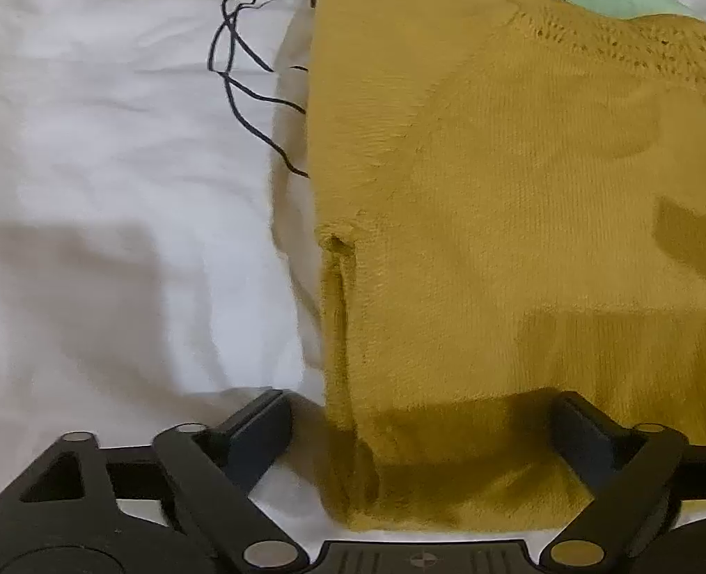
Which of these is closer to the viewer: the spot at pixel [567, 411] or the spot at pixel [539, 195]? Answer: the spot at pixel [567, 411]
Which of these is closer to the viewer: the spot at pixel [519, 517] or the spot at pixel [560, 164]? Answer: the spot at pixel [519, 517]
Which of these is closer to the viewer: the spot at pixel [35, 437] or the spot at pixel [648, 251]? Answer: the spot at pixel [35, 437]
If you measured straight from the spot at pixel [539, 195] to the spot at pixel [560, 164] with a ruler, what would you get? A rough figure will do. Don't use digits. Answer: fifteen millimetres
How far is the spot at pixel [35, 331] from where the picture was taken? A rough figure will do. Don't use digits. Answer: one hundred thirty millimetres
